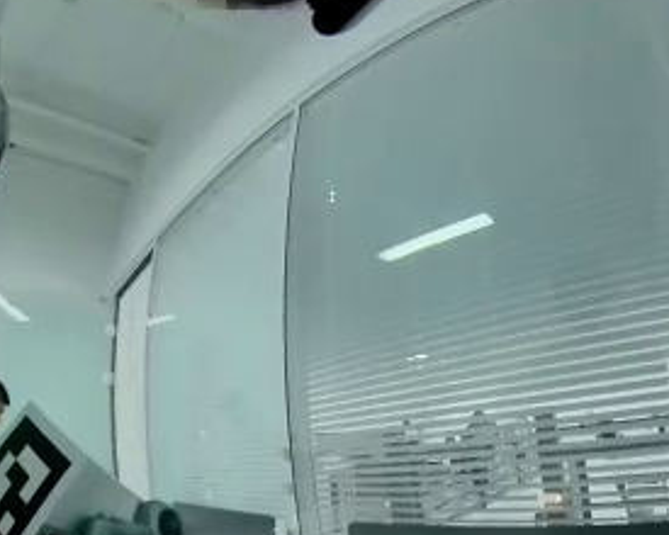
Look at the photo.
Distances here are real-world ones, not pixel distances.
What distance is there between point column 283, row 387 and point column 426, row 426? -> Approximately 46.0 cm.
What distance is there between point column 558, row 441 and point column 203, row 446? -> Approximately 119.3 cm.
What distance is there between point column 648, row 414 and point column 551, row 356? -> Approximately 19.3 cm.
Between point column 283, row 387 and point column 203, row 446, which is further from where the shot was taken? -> Point column 203, row 446.
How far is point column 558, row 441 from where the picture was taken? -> Approximately 47.0 cm.
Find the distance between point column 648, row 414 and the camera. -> Approximately 38.0 cm.
